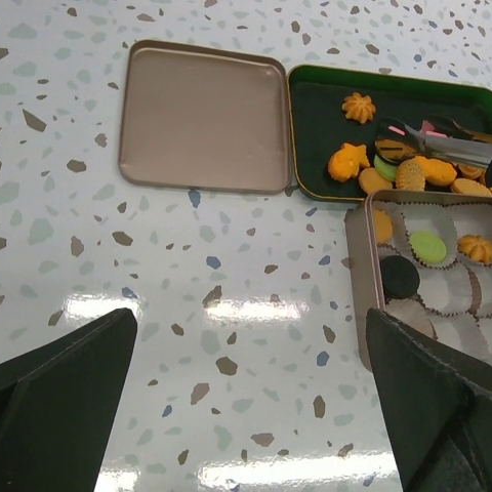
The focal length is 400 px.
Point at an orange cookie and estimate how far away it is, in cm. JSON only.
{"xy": [465, 187], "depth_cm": 48.4}
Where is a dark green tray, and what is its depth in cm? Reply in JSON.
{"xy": [320, 89], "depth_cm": 50.9}
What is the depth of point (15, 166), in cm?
39.1
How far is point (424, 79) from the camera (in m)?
0.531
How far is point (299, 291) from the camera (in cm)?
41.8
